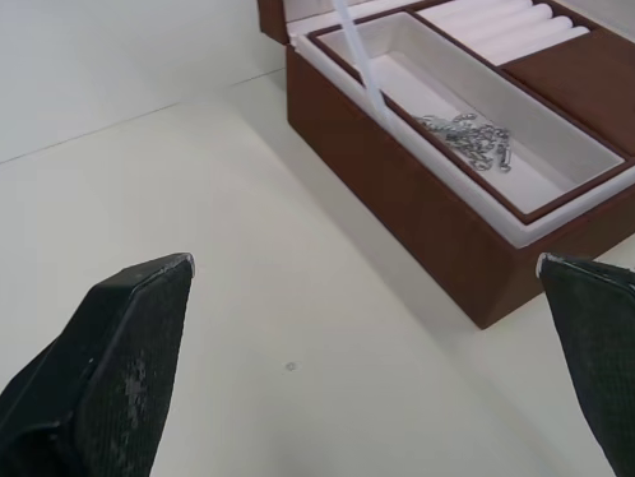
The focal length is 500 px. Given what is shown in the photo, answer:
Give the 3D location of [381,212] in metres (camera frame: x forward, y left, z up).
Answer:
(0.254, -0.033, 0.013)

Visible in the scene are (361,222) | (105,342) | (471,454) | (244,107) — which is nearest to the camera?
(105,342)

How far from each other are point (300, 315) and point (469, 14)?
0.20 m

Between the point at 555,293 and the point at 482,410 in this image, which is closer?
the point at 555,293

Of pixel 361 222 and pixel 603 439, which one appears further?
pixel 361 222

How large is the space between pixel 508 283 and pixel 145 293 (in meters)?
0.15

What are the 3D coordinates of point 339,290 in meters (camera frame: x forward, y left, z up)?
(0.232, -0.010, -0.024)

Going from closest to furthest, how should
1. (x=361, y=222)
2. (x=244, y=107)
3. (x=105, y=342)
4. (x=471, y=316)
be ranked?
(x=105, y=342) < (x=471, y=316) < (x=361, y=222) < (x=244, y=107)

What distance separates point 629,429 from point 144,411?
2.85 inches

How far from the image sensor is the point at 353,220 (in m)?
0.26

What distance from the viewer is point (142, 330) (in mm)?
76

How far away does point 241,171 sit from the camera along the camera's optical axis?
282 millimetres

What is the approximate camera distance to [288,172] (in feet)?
0.93

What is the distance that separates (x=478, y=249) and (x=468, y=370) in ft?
0.17

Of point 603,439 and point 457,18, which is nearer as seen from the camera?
point 603,439

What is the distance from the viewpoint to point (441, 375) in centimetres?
20.5

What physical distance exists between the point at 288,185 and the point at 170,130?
87mm

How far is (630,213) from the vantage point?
0.22 meters

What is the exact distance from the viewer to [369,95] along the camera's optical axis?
0.23 metres

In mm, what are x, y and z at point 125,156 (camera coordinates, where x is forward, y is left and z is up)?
(288, 110, 47)

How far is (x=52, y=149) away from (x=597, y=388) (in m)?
0.30

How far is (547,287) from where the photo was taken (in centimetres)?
10.0

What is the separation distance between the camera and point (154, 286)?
0.08 m
